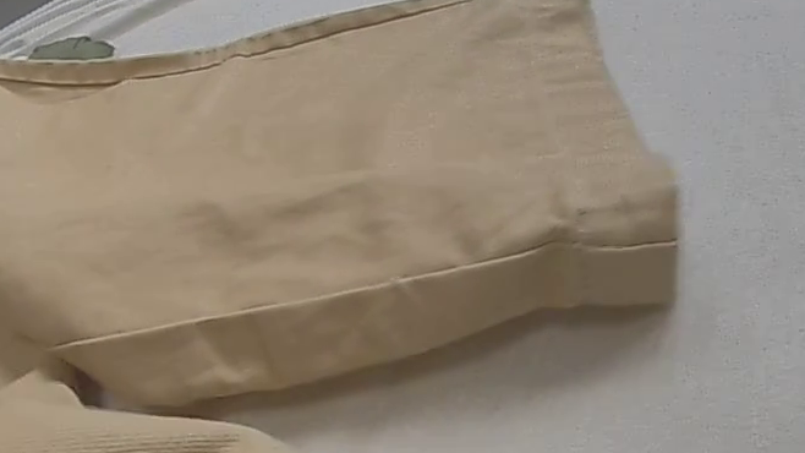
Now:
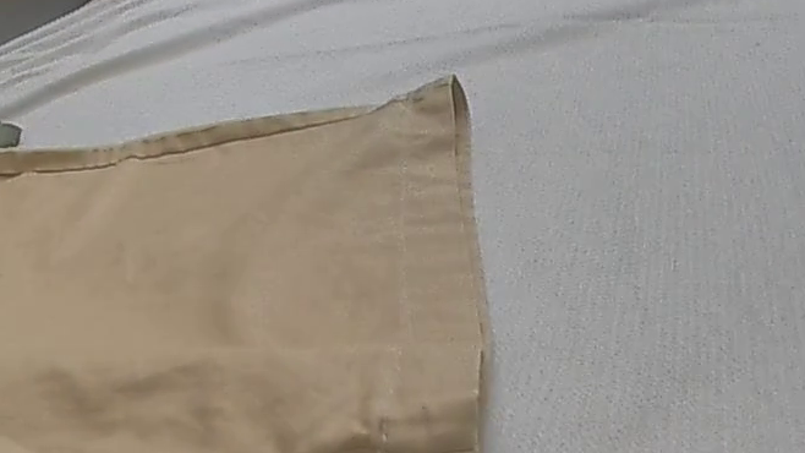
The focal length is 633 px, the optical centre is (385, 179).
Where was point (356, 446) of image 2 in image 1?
[552, 239]
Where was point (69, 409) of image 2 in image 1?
[221, 237]
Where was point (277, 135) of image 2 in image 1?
[388, 23]
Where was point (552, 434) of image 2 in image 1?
[735, 251]
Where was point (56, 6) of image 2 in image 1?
out of view
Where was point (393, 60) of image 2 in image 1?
out of view
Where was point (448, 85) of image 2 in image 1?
out of view
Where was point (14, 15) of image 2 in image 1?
out of view
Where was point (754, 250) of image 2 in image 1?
out of view
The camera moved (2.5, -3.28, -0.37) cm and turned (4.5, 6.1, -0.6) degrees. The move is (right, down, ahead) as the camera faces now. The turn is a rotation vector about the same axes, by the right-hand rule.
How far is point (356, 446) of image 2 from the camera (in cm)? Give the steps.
Same point in image 1: (552, 239)
Lens distortion: too large to triangulate
Depth ≈ 12.1 cm
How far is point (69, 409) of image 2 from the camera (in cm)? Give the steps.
Same point in image 1: (221, 237)
Lens distortion: too large to triangulate
Depth ≈ 14.2 cm
